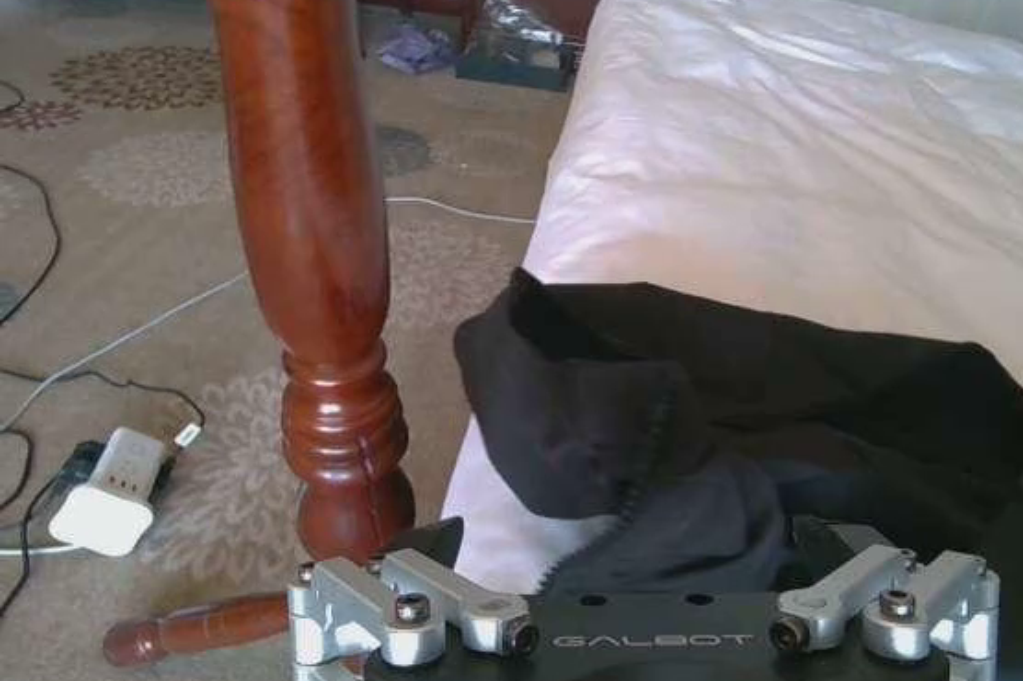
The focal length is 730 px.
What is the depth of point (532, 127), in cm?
234.0
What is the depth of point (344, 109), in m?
0.443
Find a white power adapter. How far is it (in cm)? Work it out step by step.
Position in the image: (109, 488)
Edges: (82, 550), (155, 439)
Size in pixels = sqrt((155 - 82)**2 + (550 - 439)**2) = 133 px
Physical size ~ 18.3 cm
Depth = focal length * physical size / size in pixels = 730 * 18.3 / 133 = 100.4 cm
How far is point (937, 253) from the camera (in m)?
0.616
